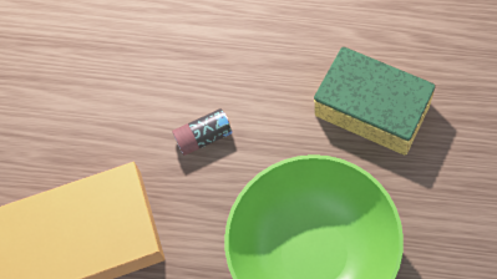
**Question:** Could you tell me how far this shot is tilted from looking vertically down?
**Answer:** 25°

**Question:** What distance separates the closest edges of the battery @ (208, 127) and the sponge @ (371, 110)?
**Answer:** 8.0 cm

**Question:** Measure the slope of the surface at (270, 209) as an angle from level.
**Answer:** 46°

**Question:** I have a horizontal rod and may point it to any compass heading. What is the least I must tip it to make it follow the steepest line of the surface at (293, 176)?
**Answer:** 64°

